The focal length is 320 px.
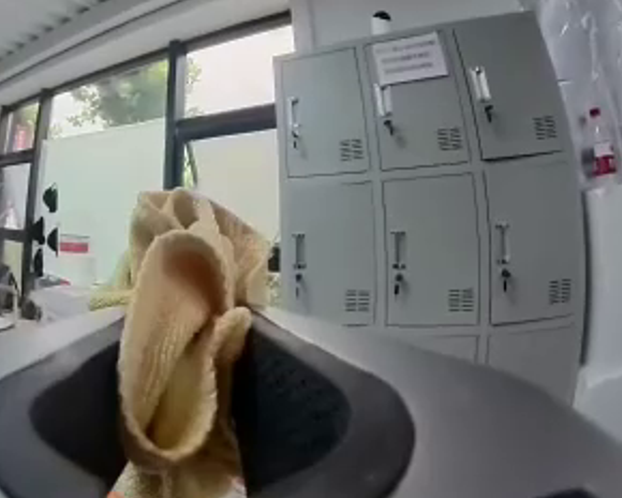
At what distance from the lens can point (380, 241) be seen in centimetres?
101.7

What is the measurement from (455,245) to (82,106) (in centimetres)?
299.6

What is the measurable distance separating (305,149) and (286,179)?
0.386 ft

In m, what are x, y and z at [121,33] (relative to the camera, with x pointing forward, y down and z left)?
(1.684, -1.521, 1.304)

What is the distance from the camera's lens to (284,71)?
103.7cm

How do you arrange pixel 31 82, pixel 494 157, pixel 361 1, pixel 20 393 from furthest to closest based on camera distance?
pixel 31 82 → pixel 361 1 → pixel 494 157 → pixel 20 393

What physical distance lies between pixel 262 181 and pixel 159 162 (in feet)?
2.615

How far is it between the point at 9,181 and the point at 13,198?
0.820ft

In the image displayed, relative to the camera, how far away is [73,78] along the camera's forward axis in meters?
2.143

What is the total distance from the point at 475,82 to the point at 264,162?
4.238 ft

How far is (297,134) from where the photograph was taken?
104.7cm

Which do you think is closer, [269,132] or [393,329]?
[393,329]

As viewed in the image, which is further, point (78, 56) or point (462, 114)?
point (78, 56)

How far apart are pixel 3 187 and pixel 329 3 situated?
3.810 meters

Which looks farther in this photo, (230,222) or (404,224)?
(404,224)

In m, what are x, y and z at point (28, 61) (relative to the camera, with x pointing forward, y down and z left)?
(1.805, -1.579, 2.475)

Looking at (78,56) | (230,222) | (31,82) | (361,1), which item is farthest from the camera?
(31,82)

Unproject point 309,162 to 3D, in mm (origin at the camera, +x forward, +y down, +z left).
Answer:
(1044, -275, -4)

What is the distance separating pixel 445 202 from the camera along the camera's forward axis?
3.186ft

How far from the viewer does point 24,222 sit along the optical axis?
235.9 cm

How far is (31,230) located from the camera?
7.649 feet

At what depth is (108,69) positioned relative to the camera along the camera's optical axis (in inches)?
81.75

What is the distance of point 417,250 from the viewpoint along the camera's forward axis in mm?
998
